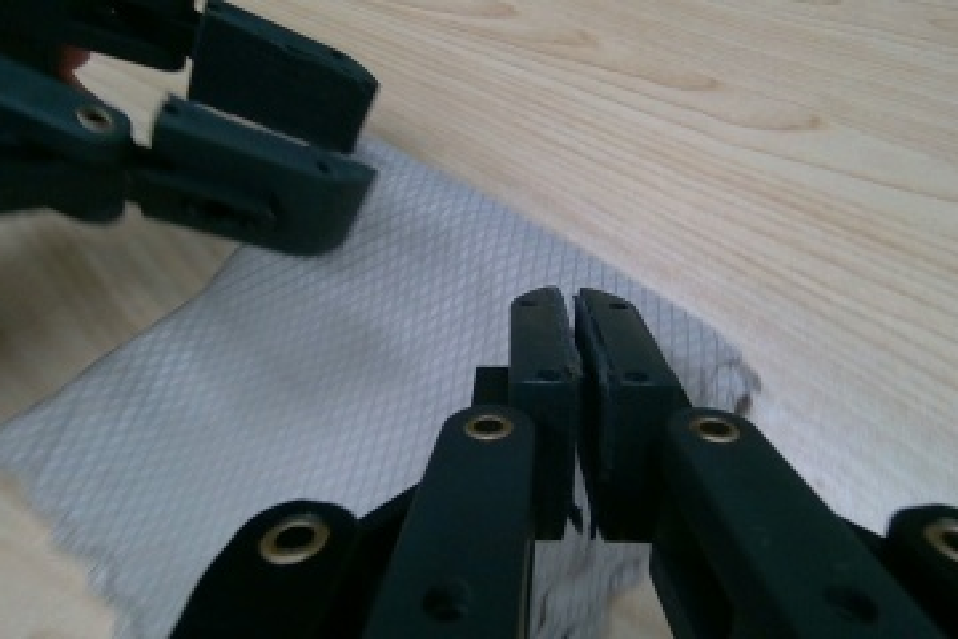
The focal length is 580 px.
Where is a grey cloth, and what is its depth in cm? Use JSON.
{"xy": [275, 400], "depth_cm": 14.1}
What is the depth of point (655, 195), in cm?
16.1
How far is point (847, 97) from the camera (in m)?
0.171
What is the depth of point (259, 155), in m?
0.109
